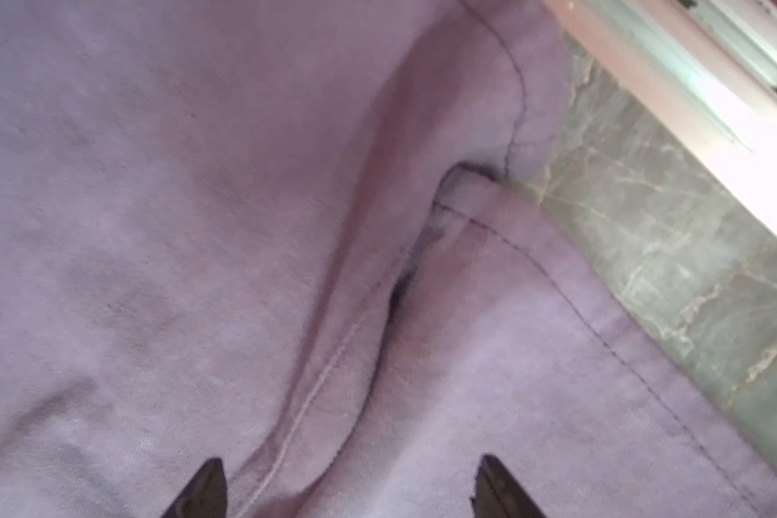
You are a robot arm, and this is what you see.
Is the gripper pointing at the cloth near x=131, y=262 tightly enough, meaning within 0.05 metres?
No

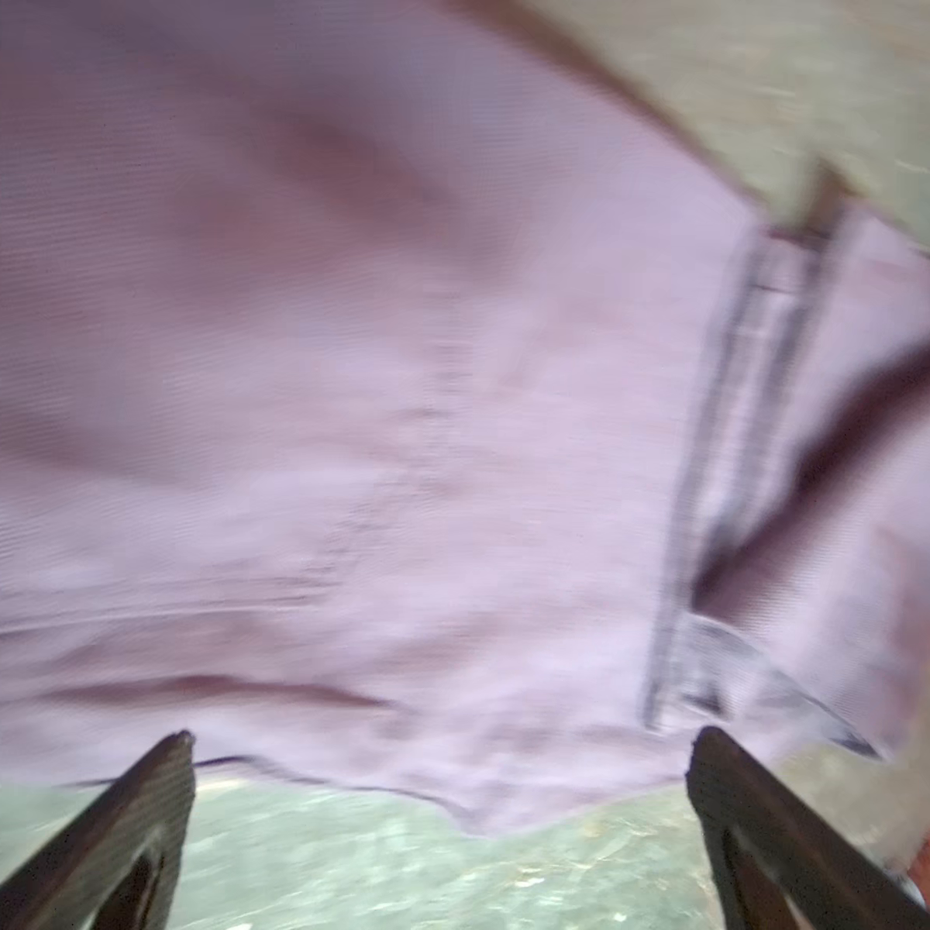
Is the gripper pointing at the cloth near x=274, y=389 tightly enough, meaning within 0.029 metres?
No

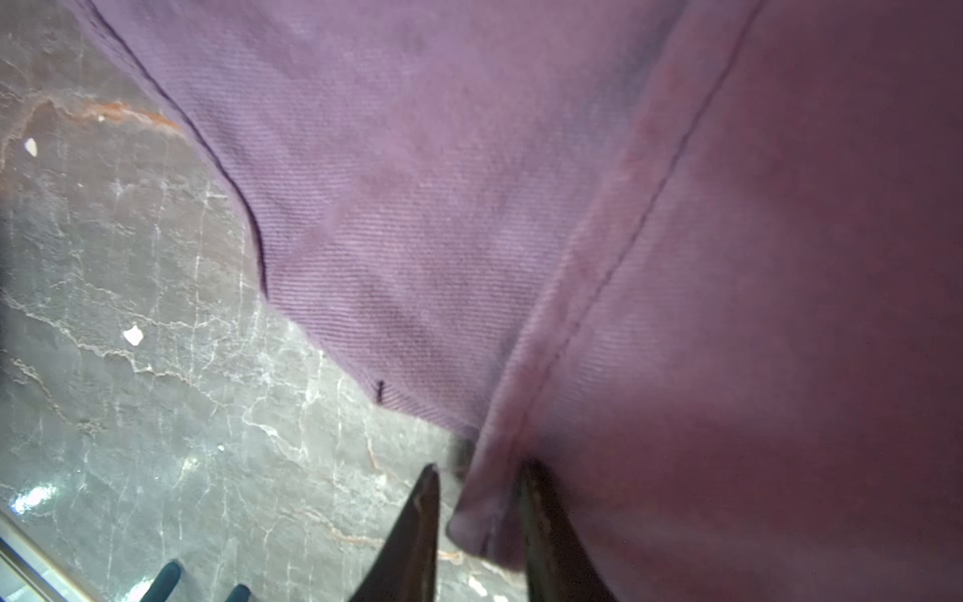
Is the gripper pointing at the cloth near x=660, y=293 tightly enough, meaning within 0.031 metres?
No

